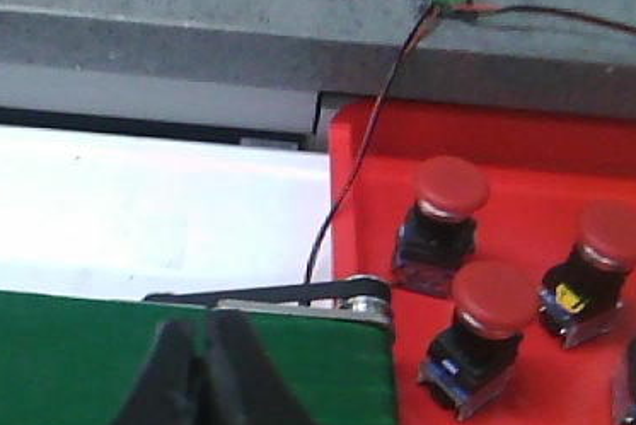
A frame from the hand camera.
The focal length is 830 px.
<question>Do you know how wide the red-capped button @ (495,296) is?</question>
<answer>3.6 centimeters</answer>
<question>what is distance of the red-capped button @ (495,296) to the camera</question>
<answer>36.9 centimeters</answer>
